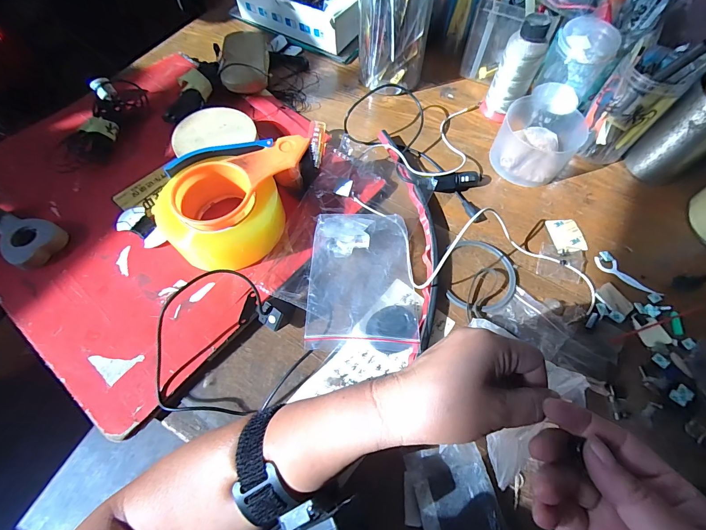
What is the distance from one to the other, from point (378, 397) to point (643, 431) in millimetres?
267

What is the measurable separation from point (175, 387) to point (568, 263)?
421 millimetres

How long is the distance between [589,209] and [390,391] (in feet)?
1.231

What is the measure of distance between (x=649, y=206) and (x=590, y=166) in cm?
8.6

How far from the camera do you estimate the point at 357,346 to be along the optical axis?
338 millimetres

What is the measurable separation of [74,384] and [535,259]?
48.0 cm

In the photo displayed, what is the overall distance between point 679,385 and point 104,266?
0.579 meters

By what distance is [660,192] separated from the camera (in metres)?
0.430

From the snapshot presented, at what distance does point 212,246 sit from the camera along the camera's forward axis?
1.088ft

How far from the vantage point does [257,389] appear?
0.314 m

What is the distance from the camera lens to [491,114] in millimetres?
491

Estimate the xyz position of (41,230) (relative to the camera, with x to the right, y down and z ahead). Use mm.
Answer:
(-332, -37, 365)

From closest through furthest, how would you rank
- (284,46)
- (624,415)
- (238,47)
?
(624,415) → (238,47) → (284,46)

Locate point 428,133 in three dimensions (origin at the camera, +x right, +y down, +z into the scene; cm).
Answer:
(10.8, -18.6, 47.3)

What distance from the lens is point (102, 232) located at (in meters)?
0.371

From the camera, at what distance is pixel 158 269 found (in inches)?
14.23

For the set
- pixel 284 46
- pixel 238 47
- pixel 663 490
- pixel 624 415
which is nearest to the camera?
pixel 663 490

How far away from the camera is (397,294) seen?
36.4 centimetres

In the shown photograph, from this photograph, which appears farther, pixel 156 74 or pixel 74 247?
pixel 156 74

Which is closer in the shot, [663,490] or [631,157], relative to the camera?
[663,490]

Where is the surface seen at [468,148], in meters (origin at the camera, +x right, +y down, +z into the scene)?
(0.162, -0.162, 0.465)

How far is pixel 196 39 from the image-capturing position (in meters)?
0.573

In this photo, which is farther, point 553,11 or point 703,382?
point 553,11
